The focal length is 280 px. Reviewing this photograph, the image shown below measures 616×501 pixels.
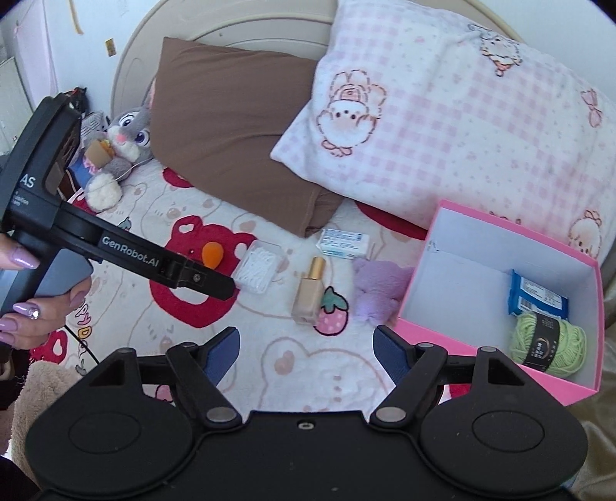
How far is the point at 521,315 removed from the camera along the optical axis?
1.016 feet

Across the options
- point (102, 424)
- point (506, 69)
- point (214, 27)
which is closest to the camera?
point (102, 424)

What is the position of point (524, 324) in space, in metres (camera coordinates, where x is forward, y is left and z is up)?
(0.286, -0.282, -0.074)

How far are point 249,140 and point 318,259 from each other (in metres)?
0.279

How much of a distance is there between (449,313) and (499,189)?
21.7 cm

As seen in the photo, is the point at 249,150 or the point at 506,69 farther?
the point at 249,150

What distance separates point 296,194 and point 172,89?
0.466 metres

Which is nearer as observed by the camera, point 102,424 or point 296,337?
point 102,424

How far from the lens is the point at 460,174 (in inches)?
15.33

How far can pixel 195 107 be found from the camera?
0.567 metres

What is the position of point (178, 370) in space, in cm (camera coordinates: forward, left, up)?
(7.4, 3.7, -3.0)

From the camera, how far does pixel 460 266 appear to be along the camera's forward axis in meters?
0.424

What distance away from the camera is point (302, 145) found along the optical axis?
475mm

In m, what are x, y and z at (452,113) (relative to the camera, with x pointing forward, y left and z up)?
(0.355, -0.226, 0.236)

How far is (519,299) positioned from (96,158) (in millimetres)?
1063

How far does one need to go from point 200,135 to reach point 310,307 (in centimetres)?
47.4

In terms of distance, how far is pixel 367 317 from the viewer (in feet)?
1.289

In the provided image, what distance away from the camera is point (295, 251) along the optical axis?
50.8cm

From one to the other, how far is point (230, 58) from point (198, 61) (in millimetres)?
87

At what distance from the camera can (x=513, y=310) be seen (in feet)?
1.108

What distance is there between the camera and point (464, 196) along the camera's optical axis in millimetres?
399

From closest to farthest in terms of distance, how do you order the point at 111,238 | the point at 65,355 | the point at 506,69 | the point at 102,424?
the point at 102,424
the point at 111,238
the point at 506,69
the point at 65,355
